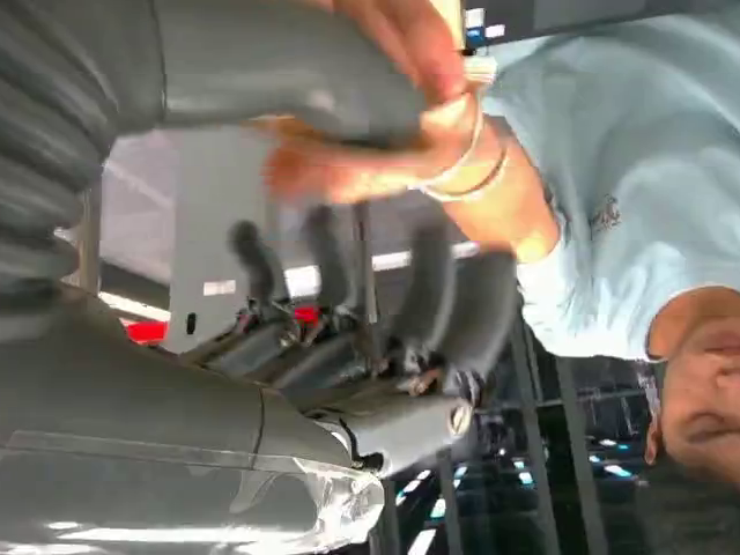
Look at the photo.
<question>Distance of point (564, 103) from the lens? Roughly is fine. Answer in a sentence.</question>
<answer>In this image, the depth of point (564, 103) is roughly 24 inches.</answer>
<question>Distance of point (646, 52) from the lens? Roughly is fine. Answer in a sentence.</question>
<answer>In this image, the depth of point (646, 52) is roughly 22 inches.</answer>
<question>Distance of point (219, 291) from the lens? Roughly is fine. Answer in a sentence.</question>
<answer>In this image, the depth of point (219, 291) is roughly 45 inches.</answer>
